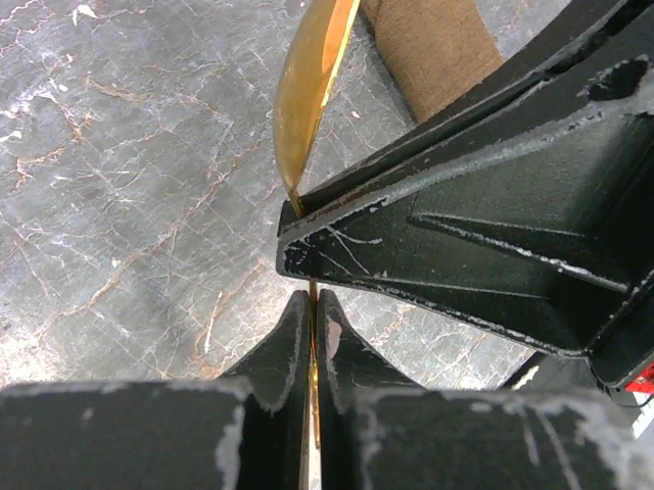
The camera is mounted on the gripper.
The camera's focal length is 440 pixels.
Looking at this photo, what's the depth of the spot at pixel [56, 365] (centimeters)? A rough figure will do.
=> The depth is 21cm.
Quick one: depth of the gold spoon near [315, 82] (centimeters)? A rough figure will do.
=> 10cm from the camera.
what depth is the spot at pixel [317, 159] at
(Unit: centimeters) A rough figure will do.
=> Looks like 27cm.
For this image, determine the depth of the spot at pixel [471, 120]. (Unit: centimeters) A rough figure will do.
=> It's roughly 10cm from the lens.
